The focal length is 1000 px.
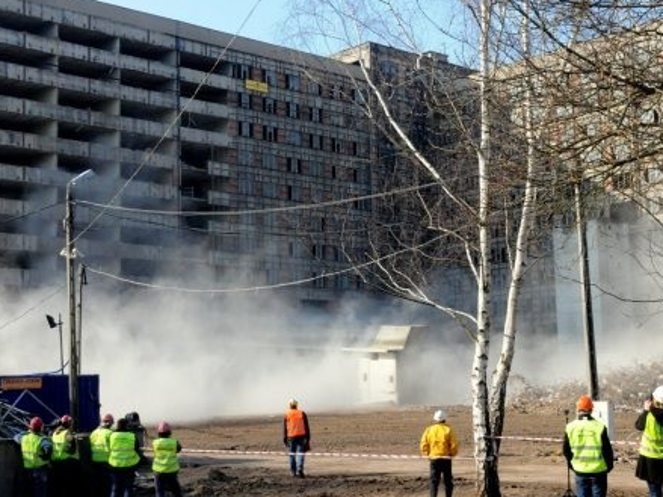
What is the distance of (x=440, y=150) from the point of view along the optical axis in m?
15.1

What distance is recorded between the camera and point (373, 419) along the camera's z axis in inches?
1741

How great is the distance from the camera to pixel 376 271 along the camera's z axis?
1862 centimetres

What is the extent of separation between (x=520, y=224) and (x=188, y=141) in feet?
202

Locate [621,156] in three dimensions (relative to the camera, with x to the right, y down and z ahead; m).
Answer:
(2.73, -0.87, 9.49)

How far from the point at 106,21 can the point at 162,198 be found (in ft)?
44.1

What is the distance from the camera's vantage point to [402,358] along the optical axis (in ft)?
187

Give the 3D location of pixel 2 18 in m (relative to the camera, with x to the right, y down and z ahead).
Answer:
(-22.30, -15.55, 67.44)

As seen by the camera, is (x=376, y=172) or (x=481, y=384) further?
(x=376, y=172)

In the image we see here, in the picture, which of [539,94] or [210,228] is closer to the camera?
[539,94]

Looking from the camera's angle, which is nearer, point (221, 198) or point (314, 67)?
point (314, 67)

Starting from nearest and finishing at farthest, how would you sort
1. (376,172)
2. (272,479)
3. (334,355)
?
(272,479)
(376,172)
(334,355)

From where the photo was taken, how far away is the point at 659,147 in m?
8.24

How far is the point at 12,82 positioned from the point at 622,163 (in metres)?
63.3

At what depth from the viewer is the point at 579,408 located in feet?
43.3

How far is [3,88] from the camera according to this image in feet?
221

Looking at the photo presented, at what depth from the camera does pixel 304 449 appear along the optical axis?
22.4m

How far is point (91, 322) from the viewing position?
58.0 meters

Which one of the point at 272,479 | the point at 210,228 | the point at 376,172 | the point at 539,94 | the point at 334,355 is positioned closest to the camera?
the point at 539,94

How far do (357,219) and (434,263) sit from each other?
16185mm

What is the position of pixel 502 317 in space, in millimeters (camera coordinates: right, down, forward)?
(11280, 4591, 66635)

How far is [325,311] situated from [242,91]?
1846 centimetres

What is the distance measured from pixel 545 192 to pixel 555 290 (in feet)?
203
